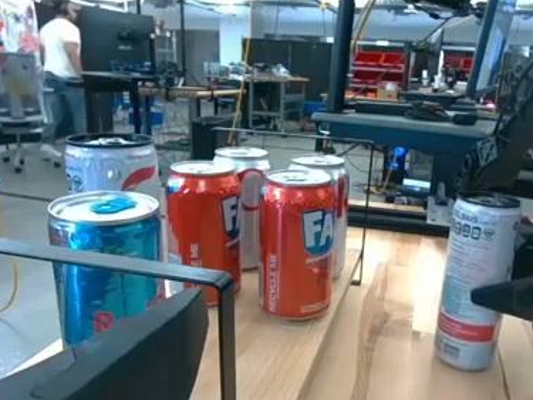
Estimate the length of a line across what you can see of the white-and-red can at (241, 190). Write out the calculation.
Physical size ≈ 12.3 cm
Edges: (241, 147), (241, 268)
Size in the image = 268 − 147 = 121 px
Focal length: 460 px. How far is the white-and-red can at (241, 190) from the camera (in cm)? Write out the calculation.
Depth = focal length × physical size / size in the image = 460 × 12.3 / 121 = 46.8 cm
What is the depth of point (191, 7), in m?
4.70
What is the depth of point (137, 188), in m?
0.30
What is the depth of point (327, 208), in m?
0.38
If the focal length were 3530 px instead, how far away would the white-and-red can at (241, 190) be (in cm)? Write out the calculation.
Depth = focal length × physical size / size in the image = 3530 × 12.3 / 121 = 358.8 cm
